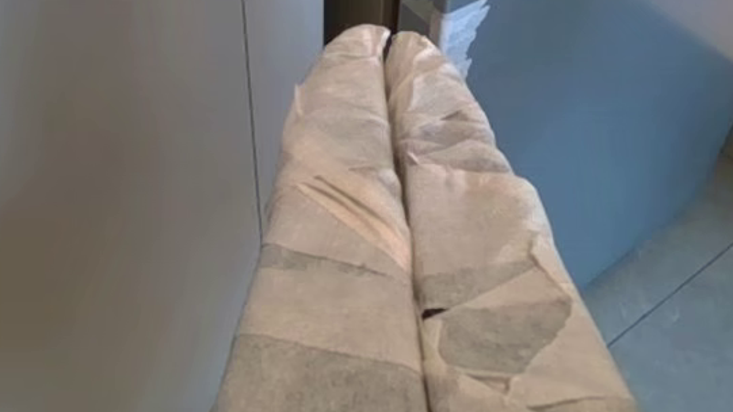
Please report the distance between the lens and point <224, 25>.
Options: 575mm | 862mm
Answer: 575mm
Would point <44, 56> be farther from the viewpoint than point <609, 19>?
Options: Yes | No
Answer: No
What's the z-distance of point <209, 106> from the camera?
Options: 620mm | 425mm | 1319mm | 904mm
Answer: 620mm
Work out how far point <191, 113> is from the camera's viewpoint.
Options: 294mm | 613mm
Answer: 613mm
